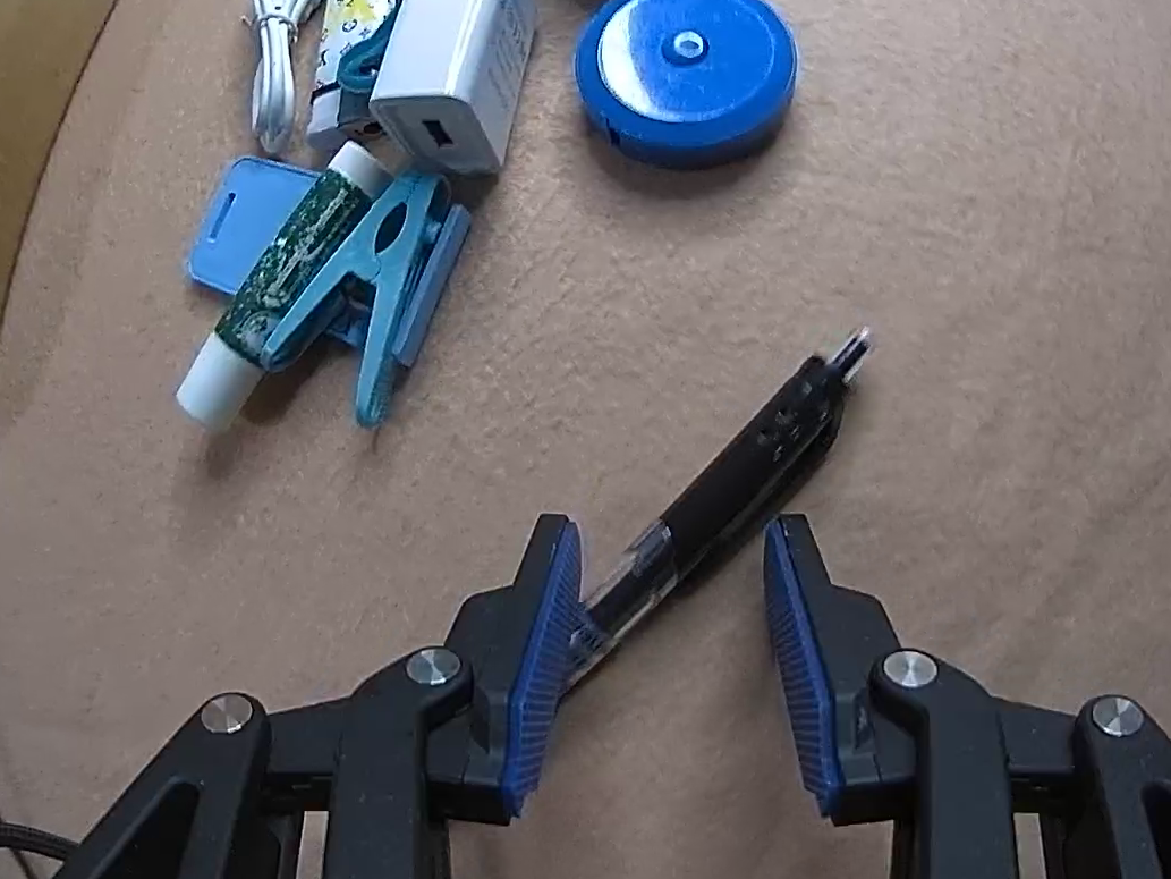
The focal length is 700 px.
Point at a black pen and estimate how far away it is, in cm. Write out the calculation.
Position in the image: (789, 436)
Edge pixels: (691, 483), (742, 531)
Span in pixels = sqrt((742 - 691)^2 + (531 - 483)^2) = 70 px
True span: about 1.3 cm
Depth = focal length * true span / span in pixels = 700 * 1.3 / 70 = 13.0 cm
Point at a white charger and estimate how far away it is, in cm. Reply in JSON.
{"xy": [455, 61], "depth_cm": 12.4}
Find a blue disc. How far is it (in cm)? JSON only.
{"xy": [688, 67], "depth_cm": 14.4}
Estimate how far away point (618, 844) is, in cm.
11.8
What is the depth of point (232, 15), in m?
0.178
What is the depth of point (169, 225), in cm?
16.0
